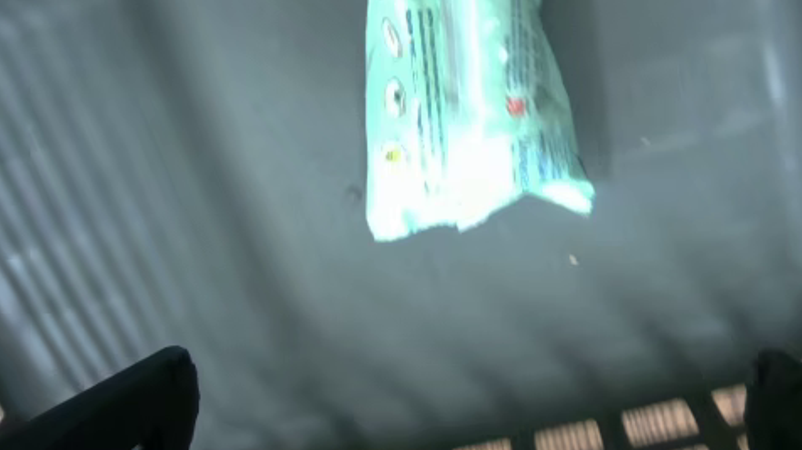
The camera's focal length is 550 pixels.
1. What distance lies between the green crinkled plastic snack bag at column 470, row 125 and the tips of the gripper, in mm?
92
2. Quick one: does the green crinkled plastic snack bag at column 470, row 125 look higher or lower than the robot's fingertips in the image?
higher
